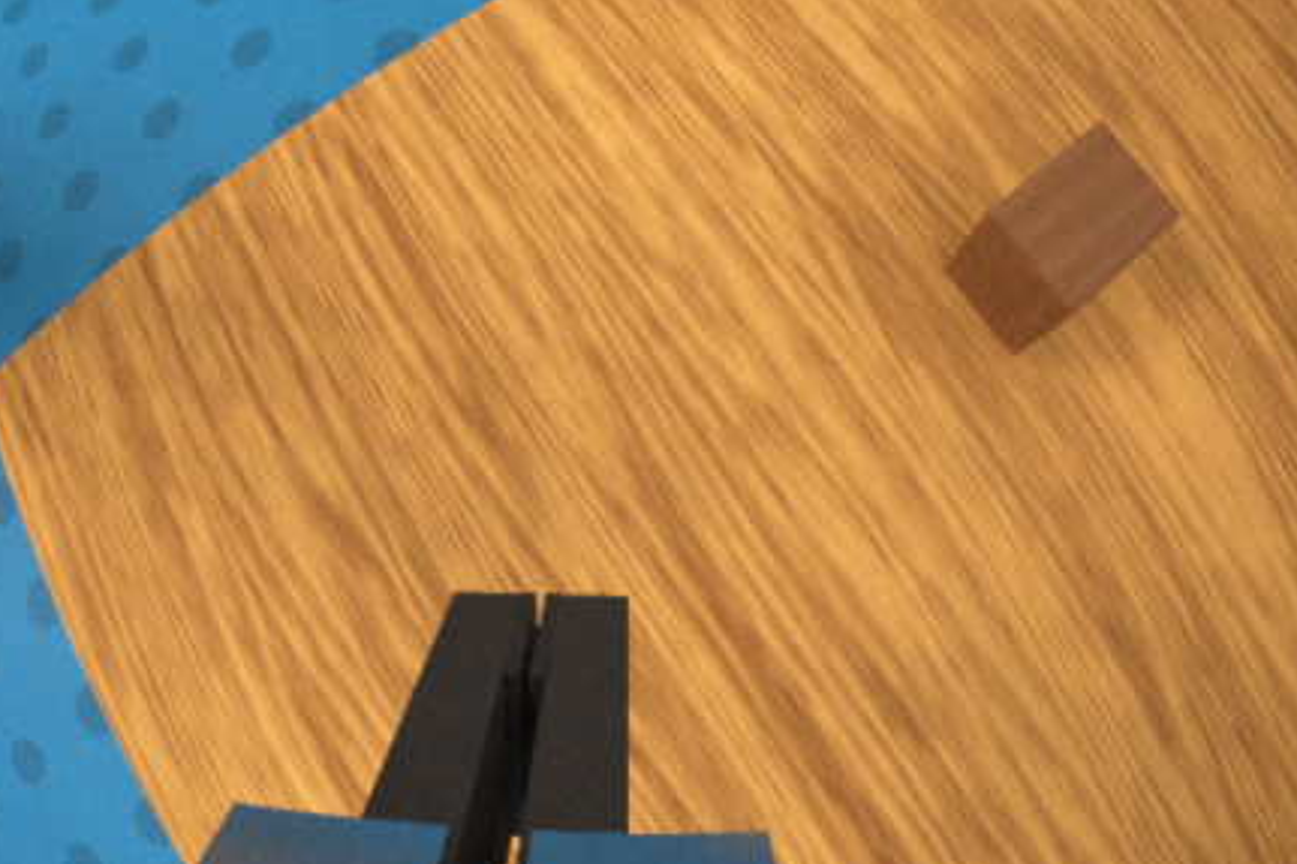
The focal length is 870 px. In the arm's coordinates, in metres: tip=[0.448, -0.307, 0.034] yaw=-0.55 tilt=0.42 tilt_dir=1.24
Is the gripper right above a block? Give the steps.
Block: pixel (1060, 239)
Where the gripper would land: (610, 624)
Offset right in the picture ≈ 0.095 m
Offset up in the picture ≈ 0.079 m
Picture right, in the arm's axes = (cos(yaw), sin(yaw)) = (cos(-0.55), sin(-0.55)) = (0.853, -0.523)
Picture up, in the arm's axes = (-sin(yaw), cos(yaw)) = (0.523, 0.853)
Move = offset right * picture right + offset up * picture up = 0.095 * (0.853, -0.523) + 0.079 * (0.523, 0.853) = (0.122, 0.018) m
Target = tip + move = (0.448, -0.307) + (0.122, 0.018) = (0.570, -0.289) m
Length of the move = sqrt(0.122^2 + 0.018^2) = 0.123 m
Lined up (within 0.02 m)? 0.123 >= 0.02, so no
